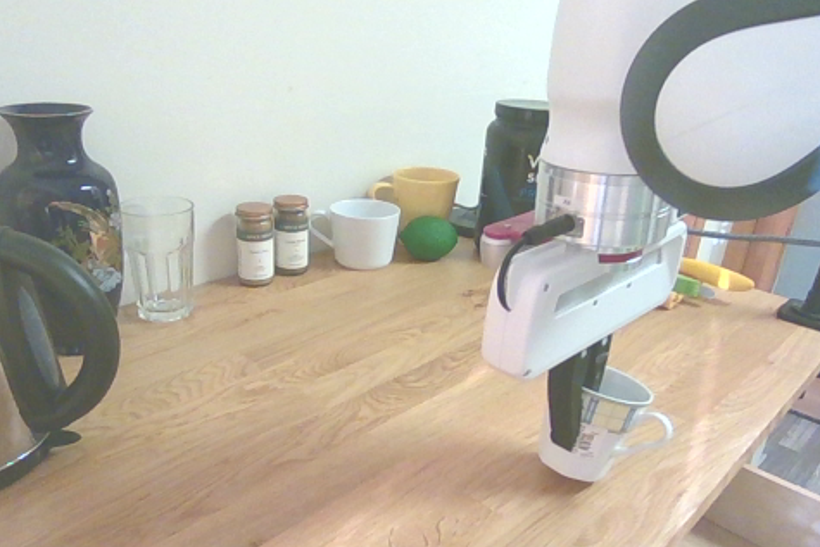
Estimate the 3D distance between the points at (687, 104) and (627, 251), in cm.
16.5
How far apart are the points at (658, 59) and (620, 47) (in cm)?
8.7
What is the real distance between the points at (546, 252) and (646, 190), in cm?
6.9
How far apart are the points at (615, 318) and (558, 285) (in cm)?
9.1
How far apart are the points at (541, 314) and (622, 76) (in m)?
0.14
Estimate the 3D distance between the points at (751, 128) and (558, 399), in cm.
27.8
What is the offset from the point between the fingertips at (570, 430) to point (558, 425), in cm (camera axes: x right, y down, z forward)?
-1.1, -0.5, -0.5
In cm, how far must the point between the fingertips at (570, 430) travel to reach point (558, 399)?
3.7
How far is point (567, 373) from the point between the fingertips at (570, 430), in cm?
6.5
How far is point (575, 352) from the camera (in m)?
0.47
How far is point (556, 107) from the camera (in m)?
0.42
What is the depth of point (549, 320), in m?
0.42
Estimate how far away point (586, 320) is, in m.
0.45
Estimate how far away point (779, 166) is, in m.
0.28
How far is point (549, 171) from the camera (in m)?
0.43
